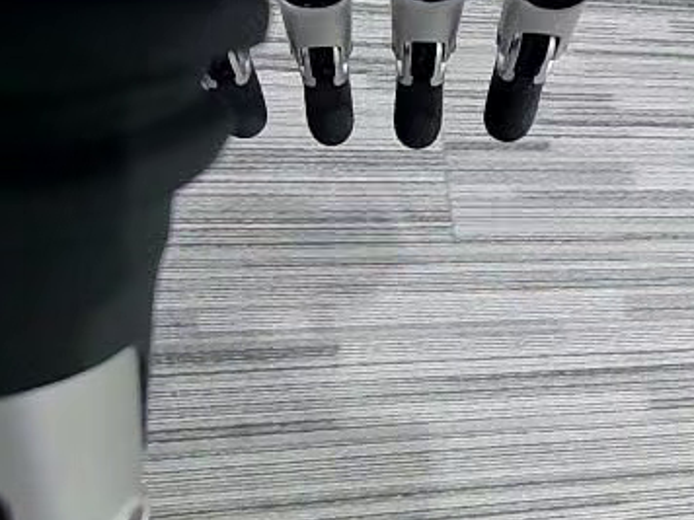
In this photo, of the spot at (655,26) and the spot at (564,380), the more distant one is the spot at (655,26).
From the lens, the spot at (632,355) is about 62.2 centimetres away.
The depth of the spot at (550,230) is 65.6 centimetres.
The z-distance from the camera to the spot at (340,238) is 62.2 centimetres.
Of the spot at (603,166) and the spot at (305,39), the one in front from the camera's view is the spot at (305,39).
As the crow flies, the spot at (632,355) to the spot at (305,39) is 58.0 centimetres.
